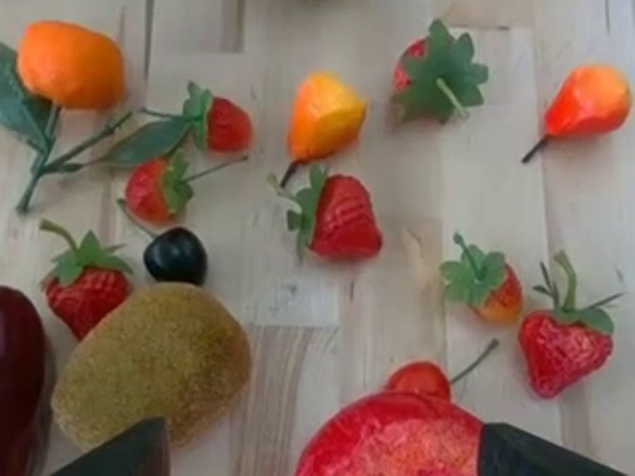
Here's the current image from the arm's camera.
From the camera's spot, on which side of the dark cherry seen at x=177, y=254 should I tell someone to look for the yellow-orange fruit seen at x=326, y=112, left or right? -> Right.
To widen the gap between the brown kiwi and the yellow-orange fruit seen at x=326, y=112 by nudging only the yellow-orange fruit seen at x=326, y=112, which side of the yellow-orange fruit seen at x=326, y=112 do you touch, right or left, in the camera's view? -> Left.
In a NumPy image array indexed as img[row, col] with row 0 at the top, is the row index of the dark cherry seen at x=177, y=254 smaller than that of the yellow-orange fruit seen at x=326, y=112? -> No.
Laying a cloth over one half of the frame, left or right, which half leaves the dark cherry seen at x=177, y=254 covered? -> Left.
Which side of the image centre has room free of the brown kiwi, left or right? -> Right.
